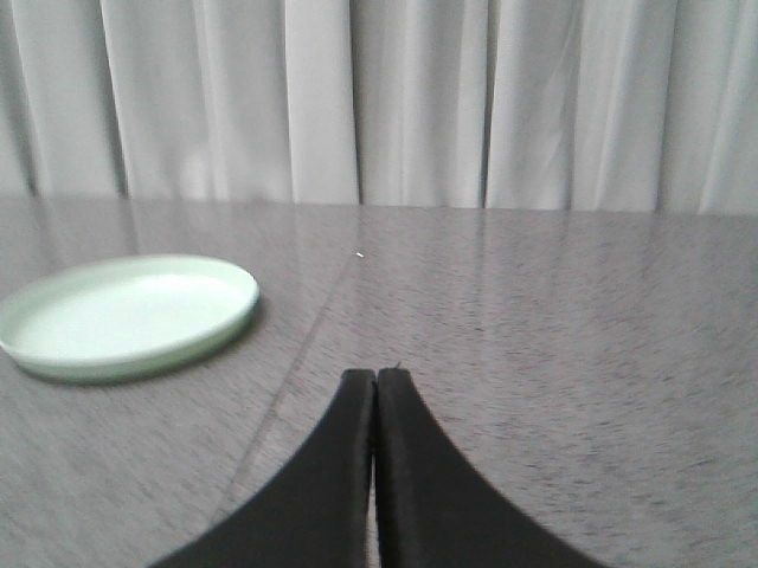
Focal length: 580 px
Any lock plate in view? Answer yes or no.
No
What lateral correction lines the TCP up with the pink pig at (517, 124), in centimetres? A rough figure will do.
Not in view
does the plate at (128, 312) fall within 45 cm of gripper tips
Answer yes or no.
Yes
